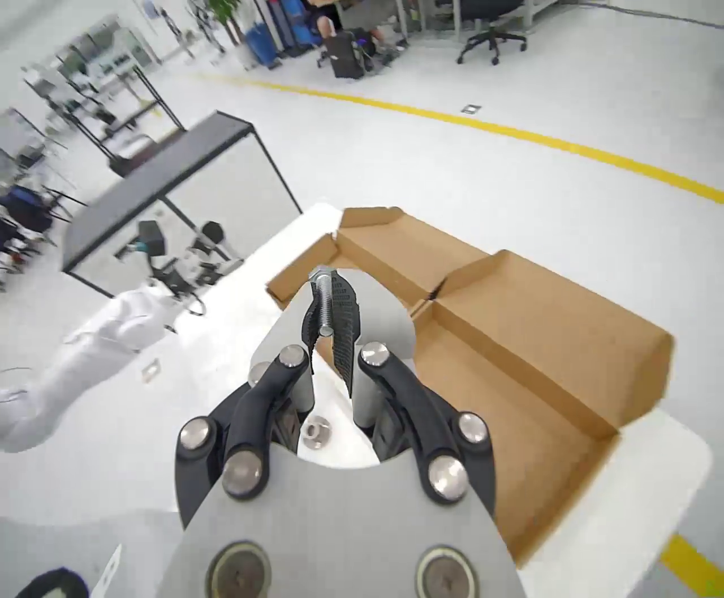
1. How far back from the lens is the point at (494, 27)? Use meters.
It's 2.375 m away.
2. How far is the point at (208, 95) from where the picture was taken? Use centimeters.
Around 429.6 cm.
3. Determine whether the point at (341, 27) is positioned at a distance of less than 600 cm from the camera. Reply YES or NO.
YES
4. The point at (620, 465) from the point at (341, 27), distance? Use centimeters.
I get 442.6 cm.
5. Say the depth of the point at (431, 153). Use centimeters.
Close to 197.3 cm.
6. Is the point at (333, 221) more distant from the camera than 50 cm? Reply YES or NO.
YES
